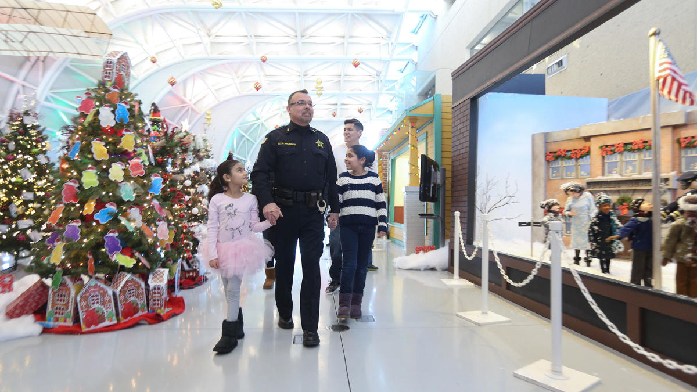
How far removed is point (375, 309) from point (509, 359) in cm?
155

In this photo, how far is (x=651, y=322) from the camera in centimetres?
254

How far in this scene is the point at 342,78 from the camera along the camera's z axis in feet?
69.7

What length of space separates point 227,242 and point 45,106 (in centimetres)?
1296

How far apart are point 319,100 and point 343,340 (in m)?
24.5

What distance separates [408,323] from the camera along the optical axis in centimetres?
342

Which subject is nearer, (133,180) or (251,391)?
(251,391)

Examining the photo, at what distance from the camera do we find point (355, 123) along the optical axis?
13.2 ft

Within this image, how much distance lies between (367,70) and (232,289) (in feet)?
65.5

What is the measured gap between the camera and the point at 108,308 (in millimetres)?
3277

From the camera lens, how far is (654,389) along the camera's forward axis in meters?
2.17

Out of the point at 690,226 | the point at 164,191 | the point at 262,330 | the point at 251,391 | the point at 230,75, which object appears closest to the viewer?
the point at 251,391

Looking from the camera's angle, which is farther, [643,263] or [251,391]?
[643,263]

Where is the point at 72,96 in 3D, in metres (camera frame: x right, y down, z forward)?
(-9.42, -3.41, 12.65)

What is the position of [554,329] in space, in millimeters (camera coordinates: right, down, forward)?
(1275, 825, 2285)

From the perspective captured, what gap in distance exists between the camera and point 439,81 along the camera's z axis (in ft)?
33.9

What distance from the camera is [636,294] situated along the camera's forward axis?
2.65 meters

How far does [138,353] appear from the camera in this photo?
2672mm

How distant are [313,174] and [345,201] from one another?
27.1 inches

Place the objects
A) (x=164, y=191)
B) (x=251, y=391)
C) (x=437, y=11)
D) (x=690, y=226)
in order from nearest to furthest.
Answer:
(x=251, y=391) < (x=690, y=226) < (x=164, y=191) < (x=437, y=11)

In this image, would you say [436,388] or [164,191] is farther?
[164,191]

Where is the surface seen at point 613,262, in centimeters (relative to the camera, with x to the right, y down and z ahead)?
(233, 59, 326)

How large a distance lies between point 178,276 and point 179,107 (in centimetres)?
1767
